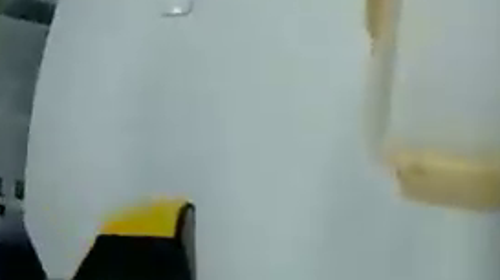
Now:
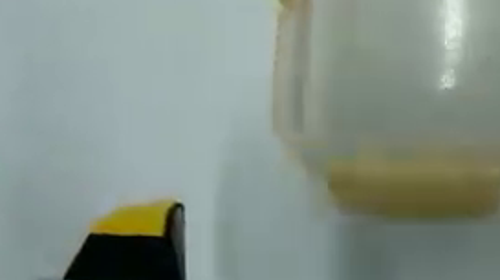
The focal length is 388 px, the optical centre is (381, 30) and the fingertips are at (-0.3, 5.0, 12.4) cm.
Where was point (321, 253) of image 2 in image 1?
[393, 246]
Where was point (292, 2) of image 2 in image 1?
[378, 36]
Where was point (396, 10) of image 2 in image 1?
[459, 37]
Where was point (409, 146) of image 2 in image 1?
[465, 150]
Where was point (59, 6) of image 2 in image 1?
[190, 43]
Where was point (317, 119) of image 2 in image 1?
[395, 131]
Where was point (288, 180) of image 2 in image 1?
[371, 183]
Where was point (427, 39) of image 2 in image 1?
[483, 60]
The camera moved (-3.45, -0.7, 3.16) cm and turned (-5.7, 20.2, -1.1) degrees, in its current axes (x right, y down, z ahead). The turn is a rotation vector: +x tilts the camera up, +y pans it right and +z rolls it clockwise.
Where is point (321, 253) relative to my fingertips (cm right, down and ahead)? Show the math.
In image 1: (393, 246)
Lens distortion: too large to triangulate
Depth by eye ≈ 13.8 cm
Right of the camera ≈ -2.5 cm
Down from the camera ≈ 9.1 cm
Offset = (right, down, depth) − fingertips = (-2.5, 9.1, 13.8) − (-0.3, 5.0, 12.4) = (-2.2, 4.1, 1.4) cm
Between the fingers? no
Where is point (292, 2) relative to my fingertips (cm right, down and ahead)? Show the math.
In image 1: (378, 36)
Lens distortion: small
With the camera's turn undone = (378, 36) rotated by (5.7, -20.2, 1.1) degrees = (235, -5)
Parallax in x = 235 − 292 = -57 px
Pixels from centre = 235 − 381 = -146 px
Depth = (focal length × move right − pixels from centre × move ahead) ÷ parallax = (388 × (-3.45) − (-146) × 3.16) ÷ (-57) = (-1338.6 − (-461.36)) ÷ (-57) = -877.24 ÷ (-57) = 15.4 cm
Right of the camera = (x − centre x) × depth ÷ focal length = (292 − 381) × 15.4 ÷ 388 = -3.5 cm
Down from the camera = (y − centre y) × depth ÷ focal length = (2 − 30) × 15.4 ÷ 388 = -1.1 cm
Offset = (right, down, depth) − fingertips = (-3.5, -1.1, 15.4) − (-0.3, 5.0, 12.4) = (-3.2, -6.1, 3.0) cm
Between the fingers? no
